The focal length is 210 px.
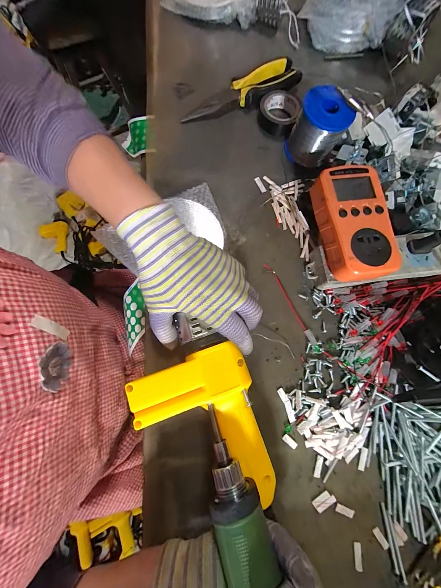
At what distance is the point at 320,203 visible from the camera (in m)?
0.246

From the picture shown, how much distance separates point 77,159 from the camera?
0.639 feet

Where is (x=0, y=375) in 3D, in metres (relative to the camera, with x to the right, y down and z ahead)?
(-0.138, 0.051, 0.135)

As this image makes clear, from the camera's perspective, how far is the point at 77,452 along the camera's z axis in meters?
0.185

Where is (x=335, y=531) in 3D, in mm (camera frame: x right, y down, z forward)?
(124, 257, 232)

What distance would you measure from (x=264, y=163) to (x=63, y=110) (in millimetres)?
244

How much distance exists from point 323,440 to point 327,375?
0.072m

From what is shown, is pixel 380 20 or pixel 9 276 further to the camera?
pixel 380 20

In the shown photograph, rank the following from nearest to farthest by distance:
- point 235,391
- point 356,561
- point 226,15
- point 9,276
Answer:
point 9,276 → point 235,391 → point 356,561 → point 226,15

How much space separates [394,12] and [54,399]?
0.634 m

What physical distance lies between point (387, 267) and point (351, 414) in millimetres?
172

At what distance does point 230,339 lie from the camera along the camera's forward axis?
210 millimetres

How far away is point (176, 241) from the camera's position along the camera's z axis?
202 mm

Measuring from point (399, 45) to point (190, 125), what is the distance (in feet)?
1.167

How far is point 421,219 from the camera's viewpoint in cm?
28.2

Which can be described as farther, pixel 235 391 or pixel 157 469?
pixel 157 469

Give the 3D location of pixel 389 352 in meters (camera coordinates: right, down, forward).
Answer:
(0.208, 0.072, 0.264)

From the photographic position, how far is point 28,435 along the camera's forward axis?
0.151 metres

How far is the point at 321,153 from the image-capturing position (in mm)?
297

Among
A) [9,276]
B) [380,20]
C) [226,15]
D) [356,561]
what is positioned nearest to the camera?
[9,276]

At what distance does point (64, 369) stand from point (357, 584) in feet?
1.208

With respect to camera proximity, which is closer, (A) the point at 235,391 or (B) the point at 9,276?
(B) the point at 9,276

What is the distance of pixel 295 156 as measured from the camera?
0.314 m
